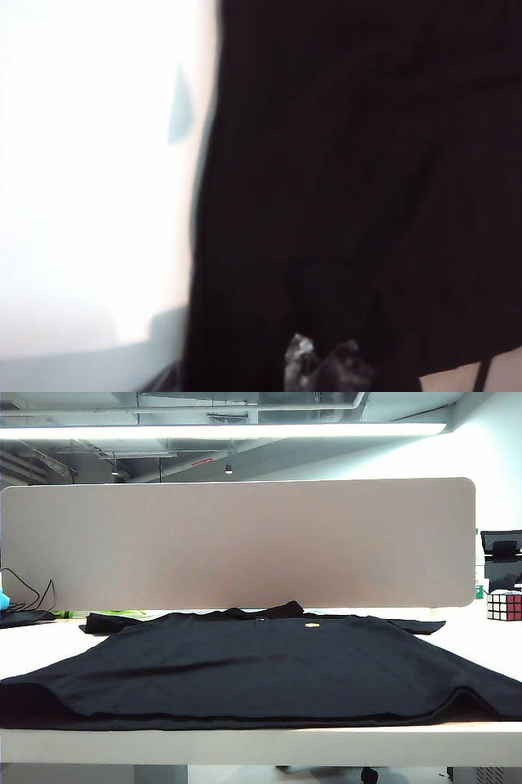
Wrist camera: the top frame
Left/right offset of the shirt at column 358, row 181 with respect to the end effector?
0.042 m right
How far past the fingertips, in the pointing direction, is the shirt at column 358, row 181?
0.073 m
